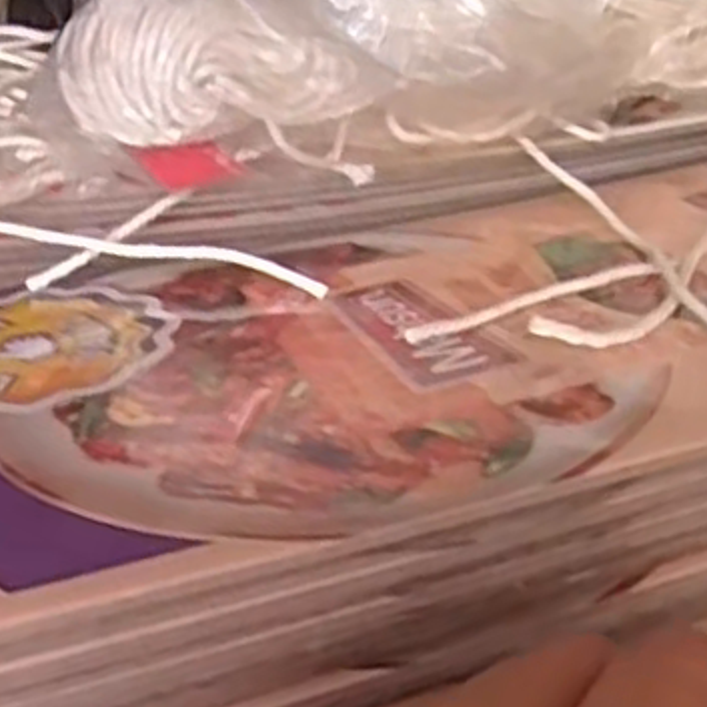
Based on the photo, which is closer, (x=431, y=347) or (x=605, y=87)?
(x=431, y=347)

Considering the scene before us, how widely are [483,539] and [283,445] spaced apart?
1.49 inches

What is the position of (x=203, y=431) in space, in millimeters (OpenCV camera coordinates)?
(-24, 12, 190)

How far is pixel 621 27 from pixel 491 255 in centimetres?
8.3

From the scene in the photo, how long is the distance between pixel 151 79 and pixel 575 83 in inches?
4.45

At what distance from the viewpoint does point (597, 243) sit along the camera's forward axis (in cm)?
25.5

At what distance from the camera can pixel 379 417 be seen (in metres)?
0.189

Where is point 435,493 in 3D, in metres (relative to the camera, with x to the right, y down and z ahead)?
(0.012, 0.020, 0.165)

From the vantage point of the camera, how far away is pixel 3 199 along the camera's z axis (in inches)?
9.87

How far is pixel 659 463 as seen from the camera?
0.171 metres

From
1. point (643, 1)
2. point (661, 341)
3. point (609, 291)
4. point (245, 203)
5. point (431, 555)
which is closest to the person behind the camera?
point (431, 555)

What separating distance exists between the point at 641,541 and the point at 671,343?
0.047 metres

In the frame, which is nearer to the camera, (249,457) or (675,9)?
(249,457)

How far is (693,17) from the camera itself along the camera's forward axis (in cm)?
30.3

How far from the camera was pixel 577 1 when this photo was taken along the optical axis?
0.283 meters

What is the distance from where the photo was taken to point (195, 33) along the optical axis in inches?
9.77

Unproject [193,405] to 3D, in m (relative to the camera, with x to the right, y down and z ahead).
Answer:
(-0.027, 0.009, 0.198)

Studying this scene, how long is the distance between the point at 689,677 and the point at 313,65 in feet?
0.559

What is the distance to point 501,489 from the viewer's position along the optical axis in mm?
166

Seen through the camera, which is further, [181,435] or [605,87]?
[605,87]

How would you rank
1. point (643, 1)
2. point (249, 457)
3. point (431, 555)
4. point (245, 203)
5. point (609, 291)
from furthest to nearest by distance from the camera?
point (643, 1) > point (245, 203) > point (609, 291) > point (249, 457) > point (431, 555)

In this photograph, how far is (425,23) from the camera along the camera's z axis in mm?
227

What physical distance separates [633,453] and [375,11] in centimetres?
10.7
